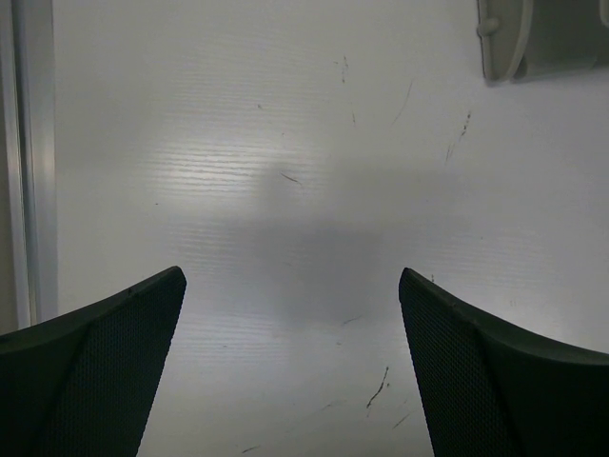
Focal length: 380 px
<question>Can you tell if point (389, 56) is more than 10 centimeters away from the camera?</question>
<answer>Yep</answer>
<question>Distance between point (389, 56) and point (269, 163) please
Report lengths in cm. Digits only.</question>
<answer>12.4</answer>
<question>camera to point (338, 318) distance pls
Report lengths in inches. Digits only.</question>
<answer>12.2</answer>
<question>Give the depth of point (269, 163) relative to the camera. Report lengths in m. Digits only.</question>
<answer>0.291</answer>
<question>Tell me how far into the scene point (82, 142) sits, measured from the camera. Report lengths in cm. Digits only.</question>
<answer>27.8</answer>
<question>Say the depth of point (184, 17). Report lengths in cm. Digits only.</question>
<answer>27.3</answer>
